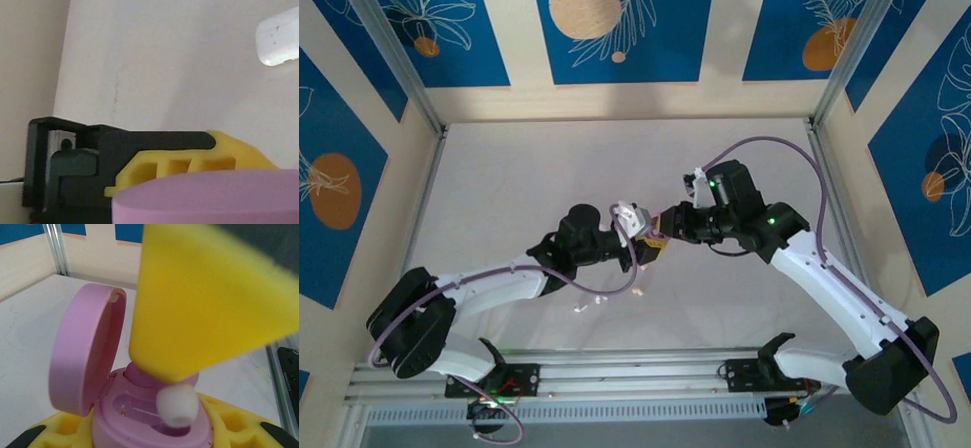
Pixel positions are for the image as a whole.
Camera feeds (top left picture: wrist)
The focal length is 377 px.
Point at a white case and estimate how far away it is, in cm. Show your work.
Pixel: (287, 35)
Edge pixels: (280, 14), (295, 59)
Size in pixels = sqrt((295 - 280)**2 + (59 - 14)**2) = 47 px
Actual size ~ 4.4 cm
Depth = focal length * actual size / size in pixels = 377 * 4.4 / 47 = 35.3 cm
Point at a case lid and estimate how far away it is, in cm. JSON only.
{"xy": [241, 209], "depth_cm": 6.9}
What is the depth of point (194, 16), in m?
0.444
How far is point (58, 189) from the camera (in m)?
0.130
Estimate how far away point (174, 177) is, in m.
0.099
